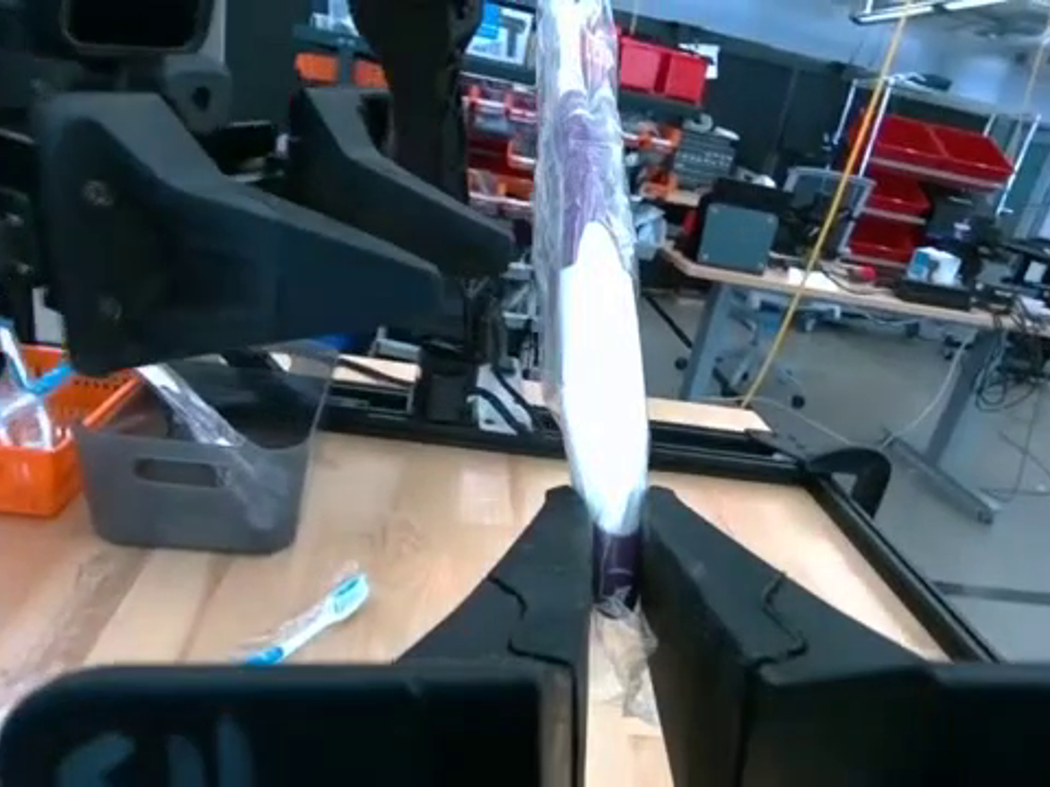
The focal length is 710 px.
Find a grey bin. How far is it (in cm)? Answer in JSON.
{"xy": [176, 499], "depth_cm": 42.5}
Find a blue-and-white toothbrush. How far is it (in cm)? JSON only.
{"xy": [337, 608], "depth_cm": 41.5}
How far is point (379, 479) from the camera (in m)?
0.569
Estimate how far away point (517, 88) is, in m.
2.092
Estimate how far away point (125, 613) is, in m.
0.388
